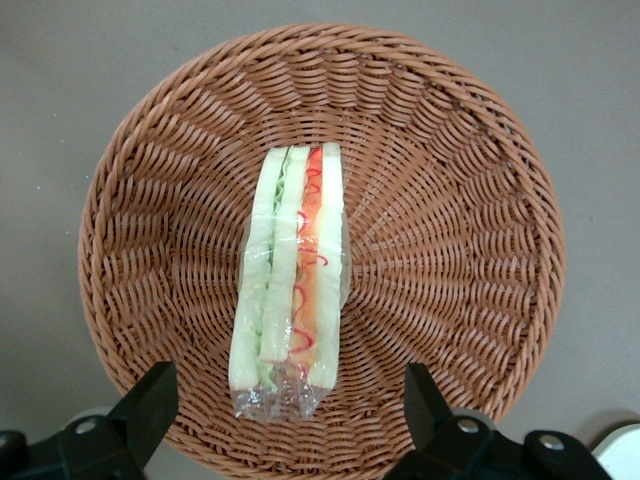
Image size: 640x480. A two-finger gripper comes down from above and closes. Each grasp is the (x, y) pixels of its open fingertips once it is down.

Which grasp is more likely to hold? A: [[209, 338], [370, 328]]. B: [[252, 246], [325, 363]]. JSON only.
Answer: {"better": "A", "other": "finger_hits_object"}

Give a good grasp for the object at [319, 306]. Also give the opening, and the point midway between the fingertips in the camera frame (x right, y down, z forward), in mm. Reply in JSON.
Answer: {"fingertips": [[219, 299], [360, 313]], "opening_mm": 69, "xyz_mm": [-16, 30, 190]}

